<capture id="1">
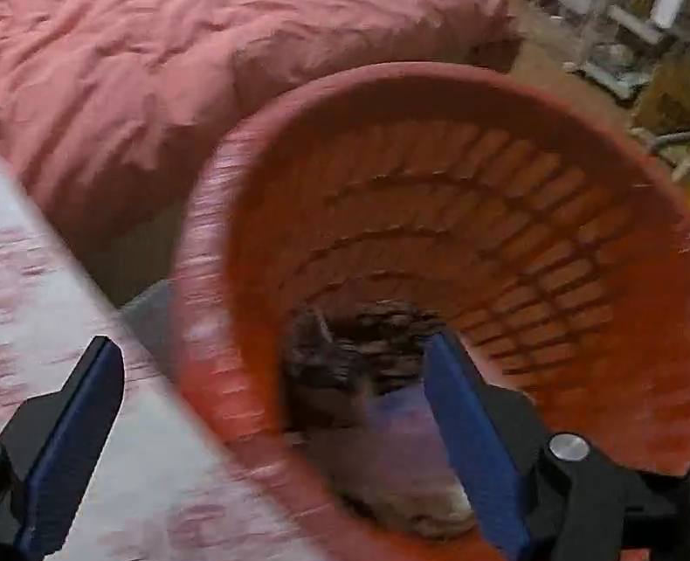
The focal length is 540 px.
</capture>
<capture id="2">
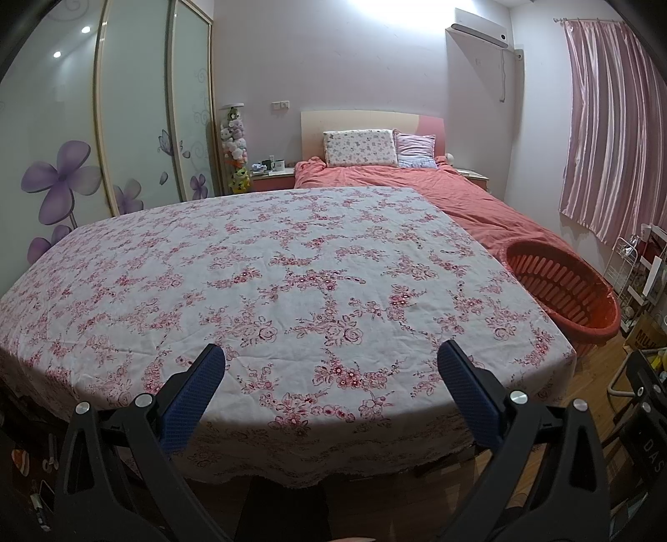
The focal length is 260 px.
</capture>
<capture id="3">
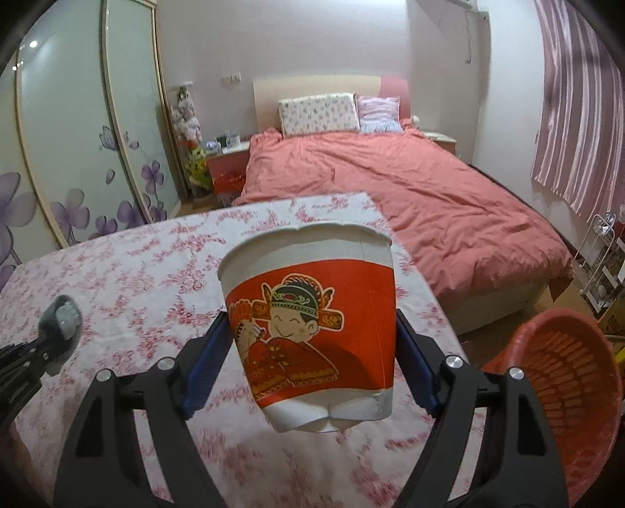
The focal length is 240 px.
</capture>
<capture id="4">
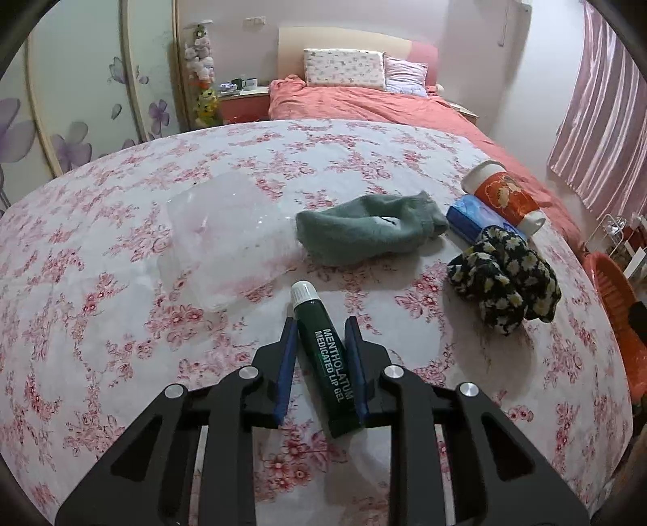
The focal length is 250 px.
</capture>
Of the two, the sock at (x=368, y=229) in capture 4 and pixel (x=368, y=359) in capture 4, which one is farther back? sock at (x=368, y=229) in capture 4
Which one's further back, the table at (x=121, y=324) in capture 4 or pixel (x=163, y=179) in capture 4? pixel (x=163, y=179) in capture 4
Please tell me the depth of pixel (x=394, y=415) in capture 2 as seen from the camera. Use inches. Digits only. 6.2
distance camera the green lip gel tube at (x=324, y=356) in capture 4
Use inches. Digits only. 4.2
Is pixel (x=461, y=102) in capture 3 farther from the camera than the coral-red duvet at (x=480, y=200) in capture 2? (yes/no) yes
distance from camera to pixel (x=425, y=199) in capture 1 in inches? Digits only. 13.9
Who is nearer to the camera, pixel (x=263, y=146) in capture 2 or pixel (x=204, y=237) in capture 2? pixel (x=204, y=237) in capture 2
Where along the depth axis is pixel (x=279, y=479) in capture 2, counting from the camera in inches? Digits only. 6.9
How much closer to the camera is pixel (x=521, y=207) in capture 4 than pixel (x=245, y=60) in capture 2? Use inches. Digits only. 62.4
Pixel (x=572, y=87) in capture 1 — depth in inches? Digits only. 65.9
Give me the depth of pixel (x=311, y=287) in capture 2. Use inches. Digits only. 11.1
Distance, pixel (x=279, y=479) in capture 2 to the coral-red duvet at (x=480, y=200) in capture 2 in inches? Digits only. 68.6
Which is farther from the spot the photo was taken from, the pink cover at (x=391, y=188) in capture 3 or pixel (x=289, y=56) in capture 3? pixel (x=289, y=56) in capture 3
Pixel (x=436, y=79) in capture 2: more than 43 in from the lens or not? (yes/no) yes
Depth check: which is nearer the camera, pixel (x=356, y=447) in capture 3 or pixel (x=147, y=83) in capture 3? pixel (x=356, y=447) in capture 3
